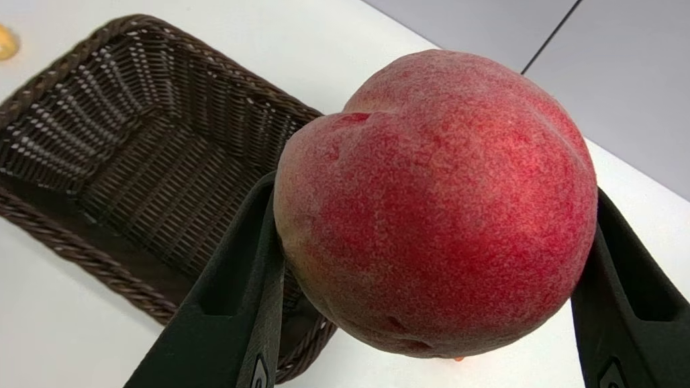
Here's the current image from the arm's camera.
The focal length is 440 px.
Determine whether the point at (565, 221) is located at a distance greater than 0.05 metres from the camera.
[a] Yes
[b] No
[a]

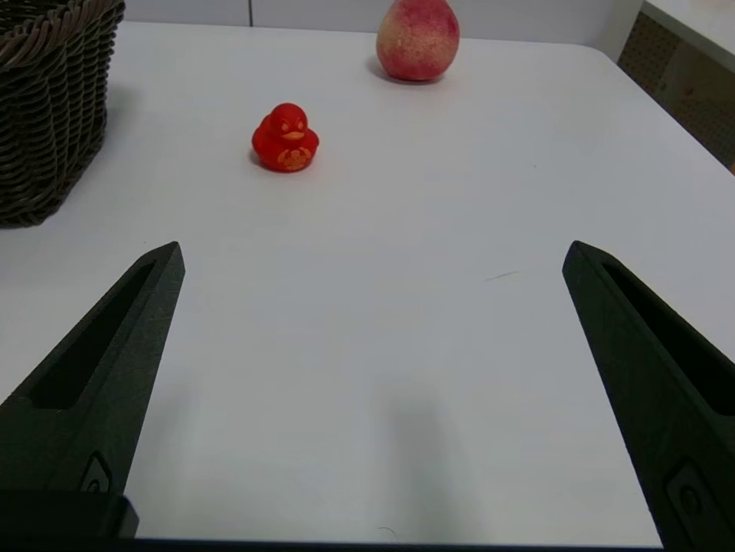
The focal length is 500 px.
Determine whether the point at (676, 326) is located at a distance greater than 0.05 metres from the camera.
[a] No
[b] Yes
[b]

